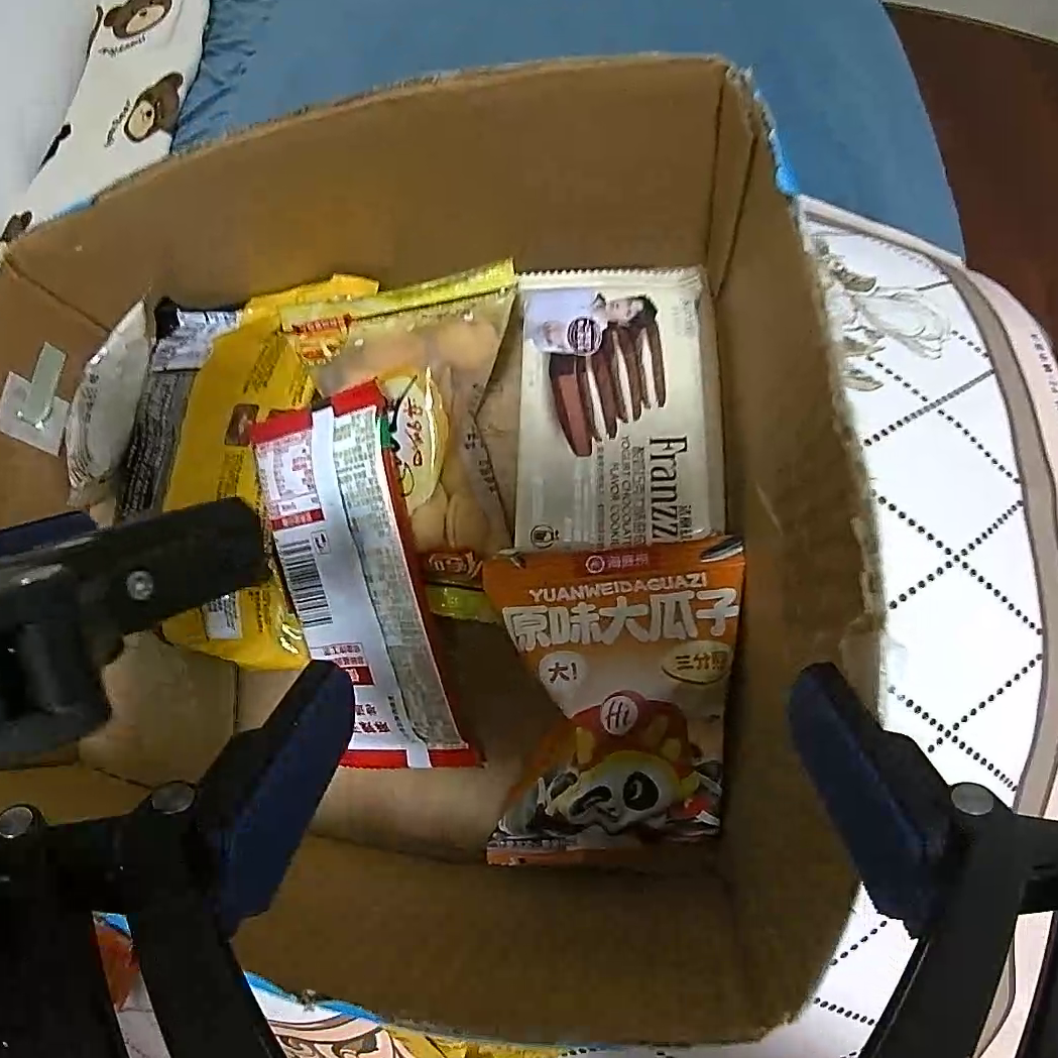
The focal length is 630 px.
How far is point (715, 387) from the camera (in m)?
0.204
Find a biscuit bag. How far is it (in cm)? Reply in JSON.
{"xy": [626, 636], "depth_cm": 18.0}
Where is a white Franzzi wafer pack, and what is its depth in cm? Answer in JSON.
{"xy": [621, 455], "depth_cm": 20.2}
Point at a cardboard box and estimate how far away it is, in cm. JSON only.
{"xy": [637, 158], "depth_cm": 18.0}
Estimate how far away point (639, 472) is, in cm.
20.0
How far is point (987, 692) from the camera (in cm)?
18.3
